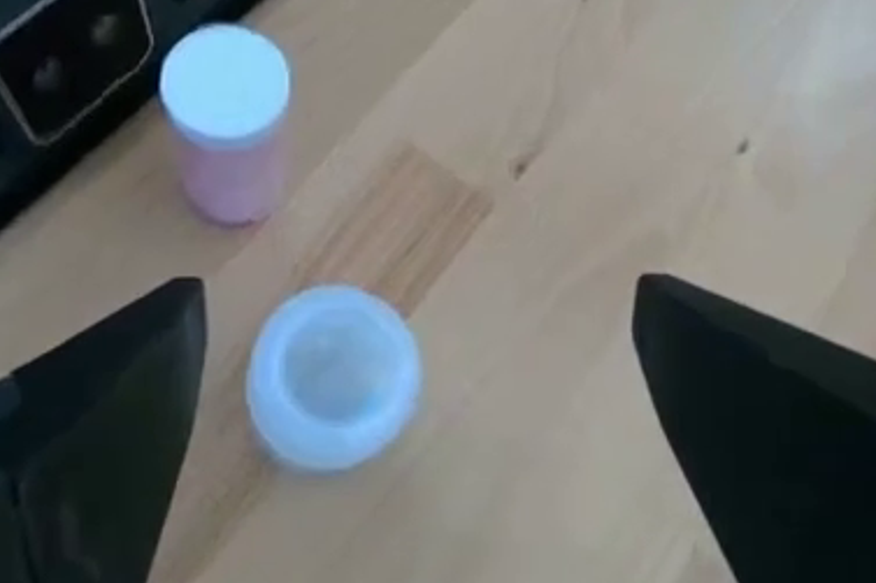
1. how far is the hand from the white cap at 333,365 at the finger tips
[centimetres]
3.6 centimetres
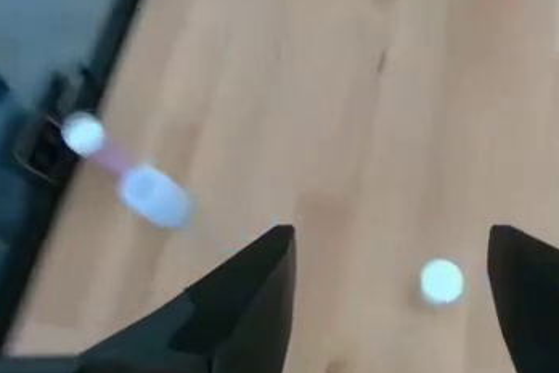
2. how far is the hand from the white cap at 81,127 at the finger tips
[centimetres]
33.7 centimetres
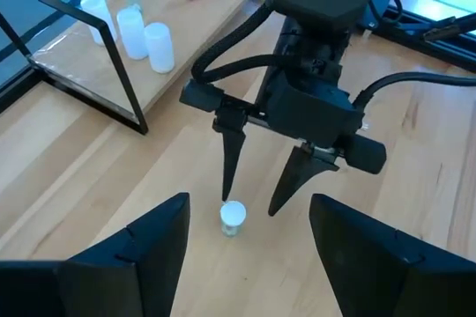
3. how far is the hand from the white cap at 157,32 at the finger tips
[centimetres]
32.4 centimetres
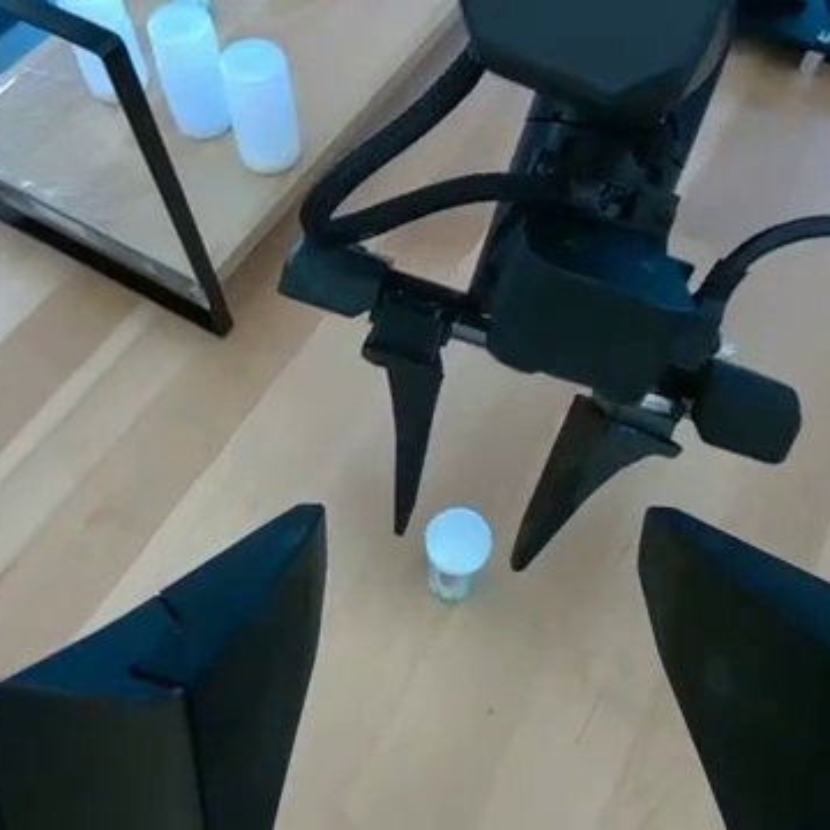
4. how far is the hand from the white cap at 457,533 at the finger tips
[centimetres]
19.1 centimetres
